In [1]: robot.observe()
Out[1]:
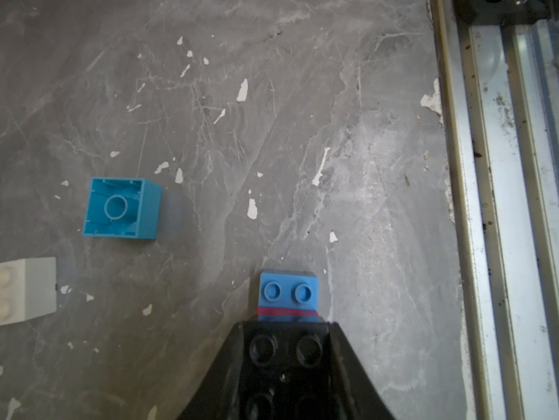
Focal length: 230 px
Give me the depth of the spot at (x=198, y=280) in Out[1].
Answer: ~6 in
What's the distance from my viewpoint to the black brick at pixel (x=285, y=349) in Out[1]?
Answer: ~3 in
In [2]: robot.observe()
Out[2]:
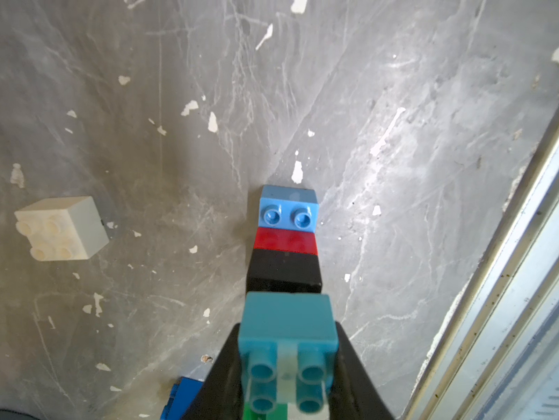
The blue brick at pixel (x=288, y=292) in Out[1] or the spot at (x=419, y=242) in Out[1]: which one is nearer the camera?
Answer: the blue brick at pixel (x=288, y=292) in Out[1]
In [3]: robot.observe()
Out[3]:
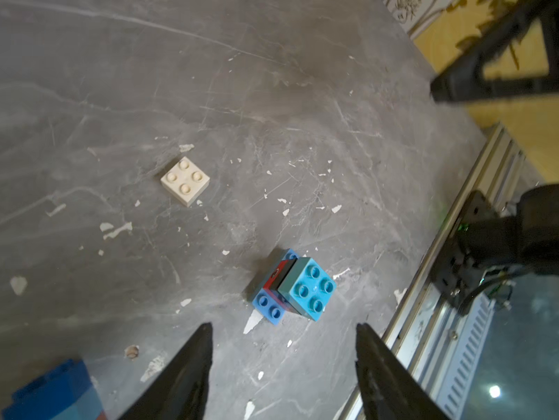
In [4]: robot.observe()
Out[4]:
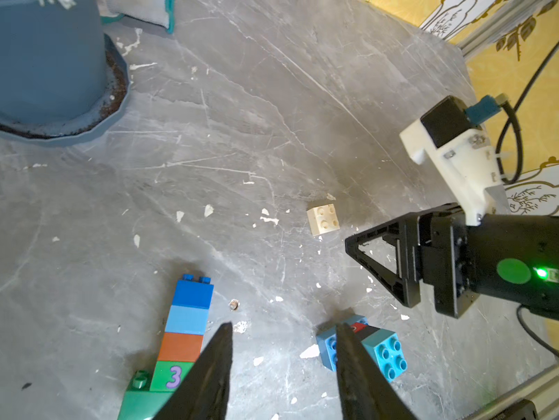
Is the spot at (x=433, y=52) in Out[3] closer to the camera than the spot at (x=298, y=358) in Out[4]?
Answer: no
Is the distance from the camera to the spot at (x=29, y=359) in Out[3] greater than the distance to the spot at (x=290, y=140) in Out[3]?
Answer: no
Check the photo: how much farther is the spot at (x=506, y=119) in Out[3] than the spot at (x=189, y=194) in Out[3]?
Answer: ~11 in
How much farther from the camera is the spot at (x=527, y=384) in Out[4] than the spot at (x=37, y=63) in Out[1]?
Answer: 9 in
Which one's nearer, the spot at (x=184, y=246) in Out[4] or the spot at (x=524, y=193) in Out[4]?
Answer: the spot at (x=184, y=246) in Out[4]
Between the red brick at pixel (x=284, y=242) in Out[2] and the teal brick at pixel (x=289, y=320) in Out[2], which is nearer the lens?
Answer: the teal brick
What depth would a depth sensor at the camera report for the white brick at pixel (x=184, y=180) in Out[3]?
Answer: ~9 in
